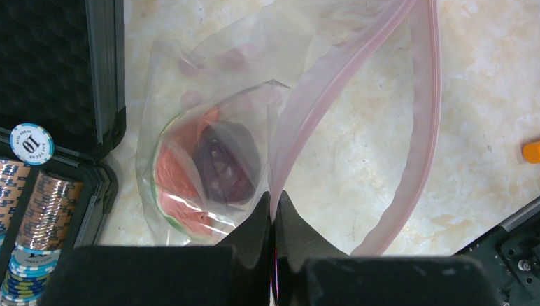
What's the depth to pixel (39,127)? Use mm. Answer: Pixel (39,127) sits about 282 millimeters away.
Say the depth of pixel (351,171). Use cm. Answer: That's 35.9 centimeters.
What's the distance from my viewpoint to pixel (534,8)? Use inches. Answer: Estimated at 14.6 inches.
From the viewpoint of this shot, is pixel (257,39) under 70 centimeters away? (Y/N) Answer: Y
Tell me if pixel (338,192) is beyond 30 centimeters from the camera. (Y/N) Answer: Y
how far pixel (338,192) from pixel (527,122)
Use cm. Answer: Close to 25.4 centimeters.
